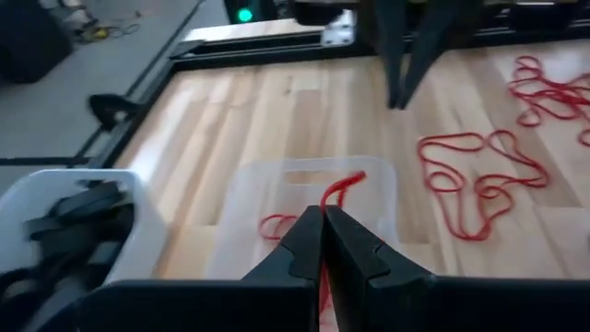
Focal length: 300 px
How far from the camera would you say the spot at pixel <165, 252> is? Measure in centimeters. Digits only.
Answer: 31.2
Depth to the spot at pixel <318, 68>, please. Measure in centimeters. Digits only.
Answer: 50.5
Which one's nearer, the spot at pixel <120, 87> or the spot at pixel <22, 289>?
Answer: spot at pixel <22, 289>
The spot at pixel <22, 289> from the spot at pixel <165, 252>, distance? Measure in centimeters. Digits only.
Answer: 11.1
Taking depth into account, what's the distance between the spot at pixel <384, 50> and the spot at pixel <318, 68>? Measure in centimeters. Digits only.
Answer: 34.8
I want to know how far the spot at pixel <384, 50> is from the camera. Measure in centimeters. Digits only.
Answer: 17.2
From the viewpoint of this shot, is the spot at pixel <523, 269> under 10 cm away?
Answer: no
